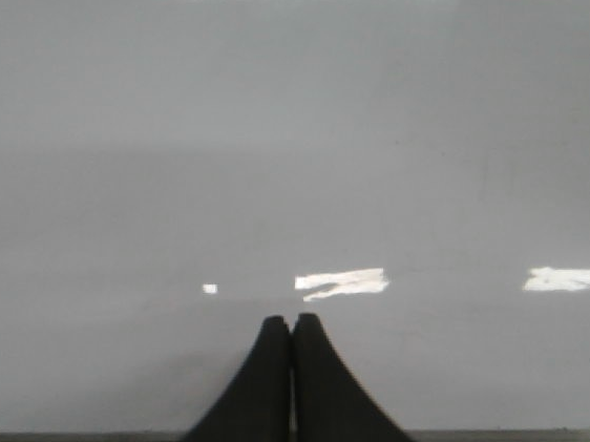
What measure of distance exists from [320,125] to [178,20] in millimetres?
54

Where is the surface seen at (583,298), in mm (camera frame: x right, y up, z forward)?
(85, -23, 154)

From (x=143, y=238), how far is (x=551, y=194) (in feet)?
0.401

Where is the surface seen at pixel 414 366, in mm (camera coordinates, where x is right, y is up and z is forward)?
(34, -42, 149)

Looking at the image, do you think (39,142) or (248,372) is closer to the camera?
(248,372)

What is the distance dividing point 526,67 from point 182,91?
0.346 ft

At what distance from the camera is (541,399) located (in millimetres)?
149

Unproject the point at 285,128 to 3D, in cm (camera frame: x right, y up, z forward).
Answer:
(-0.3, 2.8, 15.7)

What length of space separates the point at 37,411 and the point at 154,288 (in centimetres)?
4.5

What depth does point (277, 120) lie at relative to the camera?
0.157 metres

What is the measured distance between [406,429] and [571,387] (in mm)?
49

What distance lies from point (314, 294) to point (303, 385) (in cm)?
6.7

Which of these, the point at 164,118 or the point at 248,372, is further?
the point at 164,118

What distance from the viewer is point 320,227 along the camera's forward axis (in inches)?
6.07

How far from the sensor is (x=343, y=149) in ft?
0.514

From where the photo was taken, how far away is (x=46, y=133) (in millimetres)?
154

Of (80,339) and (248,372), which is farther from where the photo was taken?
(80,339)

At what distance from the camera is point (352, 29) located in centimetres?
15.7

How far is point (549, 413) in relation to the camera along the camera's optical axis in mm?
147

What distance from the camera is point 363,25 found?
157 mm

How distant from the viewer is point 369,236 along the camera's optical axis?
0.155 metres
